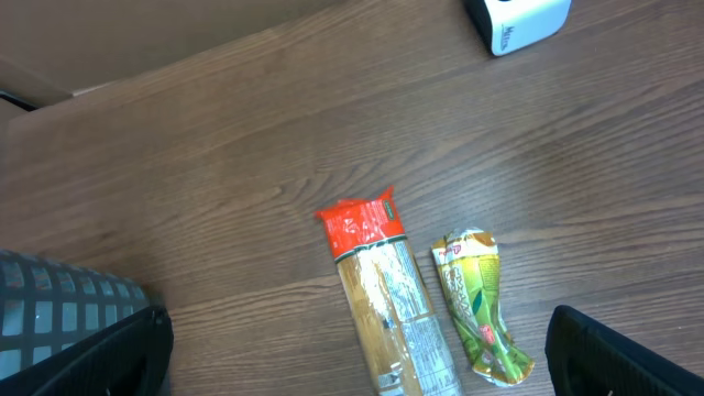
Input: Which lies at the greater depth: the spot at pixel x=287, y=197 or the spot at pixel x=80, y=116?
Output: spot at pixel x=80, y=116
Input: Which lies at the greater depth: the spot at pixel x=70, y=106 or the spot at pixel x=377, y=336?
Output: spot at pixel x=70, y=106
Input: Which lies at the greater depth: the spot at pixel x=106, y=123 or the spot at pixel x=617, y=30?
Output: spot at pixel x=106, y=123
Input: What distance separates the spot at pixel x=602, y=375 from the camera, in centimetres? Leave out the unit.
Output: 6.7
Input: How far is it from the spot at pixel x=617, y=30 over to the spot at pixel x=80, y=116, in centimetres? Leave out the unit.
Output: 77.7
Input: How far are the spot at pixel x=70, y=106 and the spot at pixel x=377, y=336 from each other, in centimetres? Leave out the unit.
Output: 62.3
